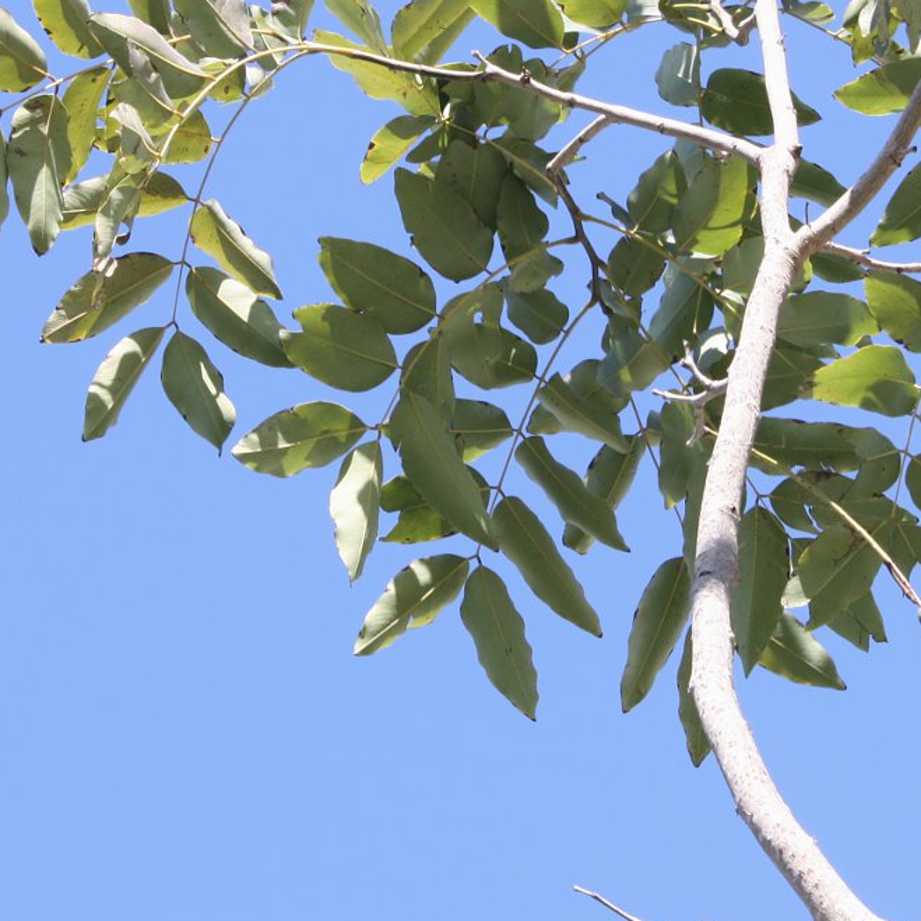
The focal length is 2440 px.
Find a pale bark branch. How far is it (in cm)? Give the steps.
Location: (559, 99)
Endpoints: (302, 44), (759, 148)
Size in the image = √((759 - 302)² + (148 - 44)²) = 469 px
True size ≈ 22.1 cm
Distance = focal length × true size / size in the image = 2440 × 22.1 / 469 = 115.0 cm
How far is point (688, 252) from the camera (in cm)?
123.4
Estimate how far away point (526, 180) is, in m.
1.249
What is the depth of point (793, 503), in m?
1.218
